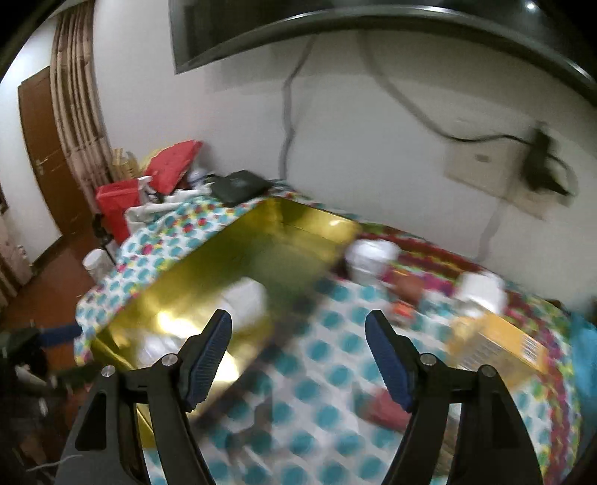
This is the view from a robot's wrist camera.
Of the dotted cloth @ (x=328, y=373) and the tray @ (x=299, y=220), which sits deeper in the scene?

The tray.

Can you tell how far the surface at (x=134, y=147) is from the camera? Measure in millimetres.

Approx. 1015mm.

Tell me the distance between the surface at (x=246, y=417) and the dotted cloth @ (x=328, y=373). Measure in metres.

Approx. 0.089m.

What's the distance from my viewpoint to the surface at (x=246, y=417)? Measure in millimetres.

Approx. 167mm.

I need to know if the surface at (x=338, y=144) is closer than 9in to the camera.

No.

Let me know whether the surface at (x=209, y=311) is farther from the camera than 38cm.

No.

